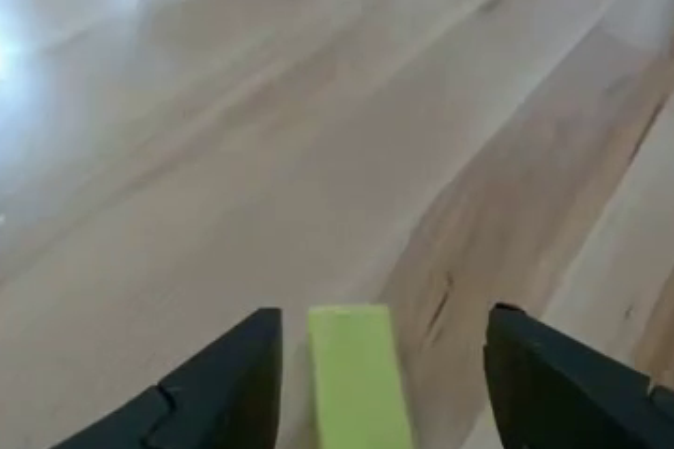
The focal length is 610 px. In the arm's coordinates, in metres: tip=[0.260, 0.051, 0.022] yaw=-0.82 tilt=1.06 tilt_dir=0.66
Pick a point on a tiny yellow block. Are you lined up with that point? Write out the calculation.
Tiny yellow block: pixel (358, 412)
Spot straight below the gripper: (356, 423)
Offset right in the image ≈ 0.000 m
Offset up in the image ≈ 0.003 m
Image right, in the arm's axes = (cos(yaw), sin(yaw)) = (cos(-0.82), sin(-0.82)) = (0.682, -0.731)
Image up, in the arm's axes = (-sin(yaw), cos(yaw)) = (0.731, 0.682)
Move = offset right * image right + offset up * image up = 0.000 * (0.682, -0.731) + 0.003 * (0.731, 0.682) = (0.002, 0.002) m
Target = tip + move = (0.260, 0.051) + (0.002, 0.002) = (0.262, 0.053) m
Length of the move = sqrt(0.002^2 + 0.002^2) = 0.003 m
Lined up (within 0.02 m)? 0.003 < 0.02, so yes
